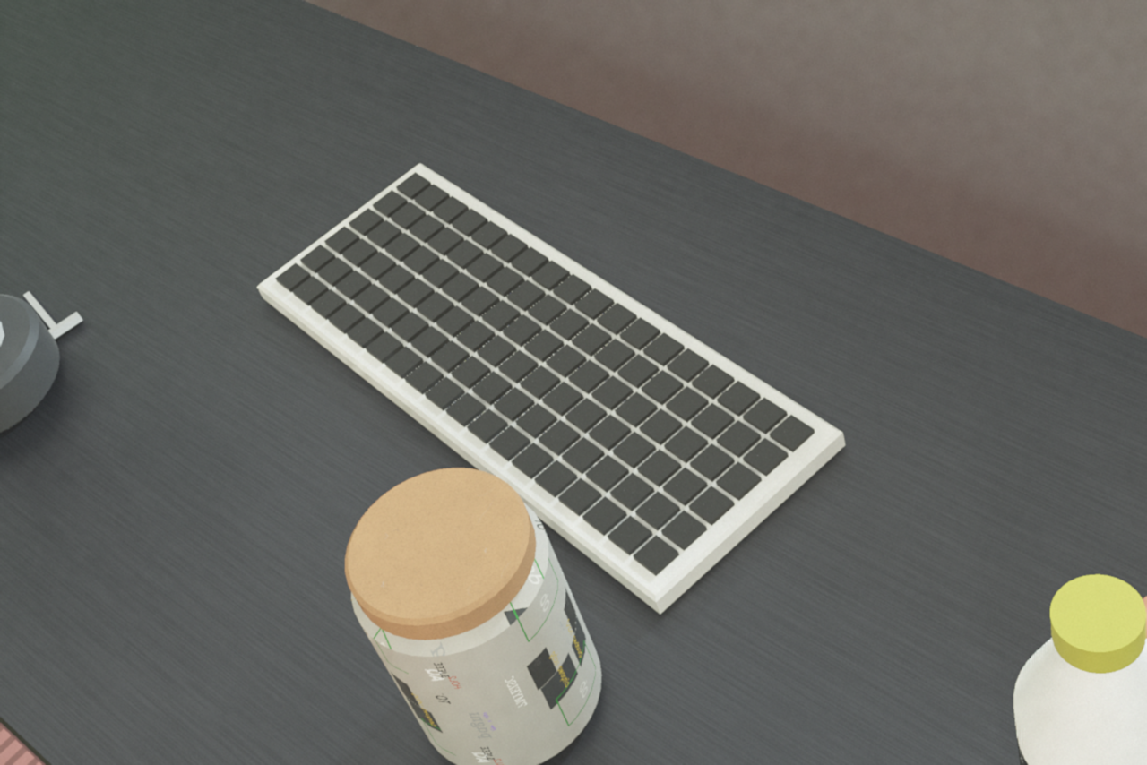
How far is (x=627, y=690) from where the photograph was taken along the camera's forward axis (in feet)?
2.654

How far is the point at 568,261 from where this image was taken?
0.991 meters

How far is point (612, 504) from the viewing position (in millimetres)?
862

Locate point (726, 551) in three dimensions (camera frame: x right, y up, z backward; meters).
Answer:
(0.074, -0.082, -0.843)

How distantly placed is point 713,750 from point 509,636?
0.121 m

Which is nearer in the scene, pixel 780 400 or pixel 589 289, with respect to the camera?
pixel 780 400

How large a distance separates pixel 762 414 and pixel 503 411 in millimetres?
140

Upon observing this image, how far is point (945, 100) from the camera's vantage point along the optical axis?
1288mm

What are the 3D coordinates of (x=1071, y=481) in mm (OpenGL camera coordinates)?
(237, -47, -826)

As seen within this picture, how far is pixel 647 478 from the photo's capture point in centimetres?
87.1

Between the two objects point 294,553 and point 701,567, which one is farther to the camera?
point 294,553

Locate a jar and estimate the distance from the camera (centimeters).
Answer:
(473, 618), 70.9 centimeters

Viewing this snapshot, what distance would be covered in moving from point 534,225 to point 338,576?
260mm

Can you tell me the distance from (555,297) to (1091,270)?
524 millimetres

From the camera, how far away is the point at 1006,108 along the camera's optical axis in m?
1.249

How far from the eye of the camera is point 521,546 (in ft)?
2.360

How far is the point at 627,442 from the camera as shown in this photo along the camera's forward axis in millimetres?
886
